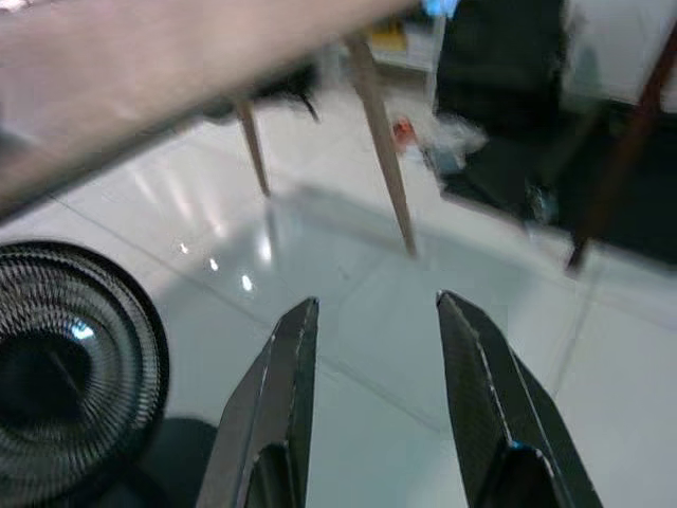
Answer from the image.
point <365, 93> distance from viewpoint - 867mm
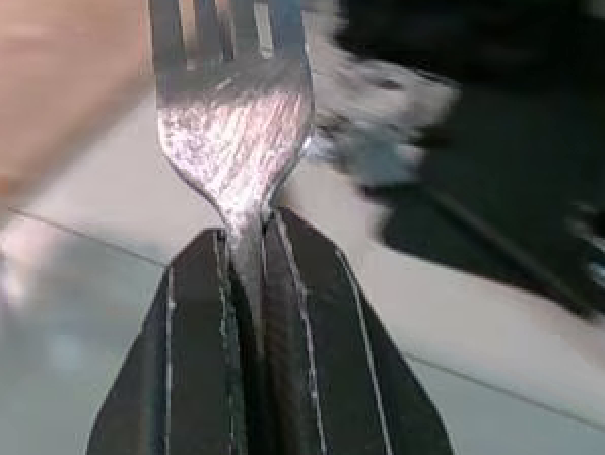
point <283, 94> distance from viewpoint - 121mm
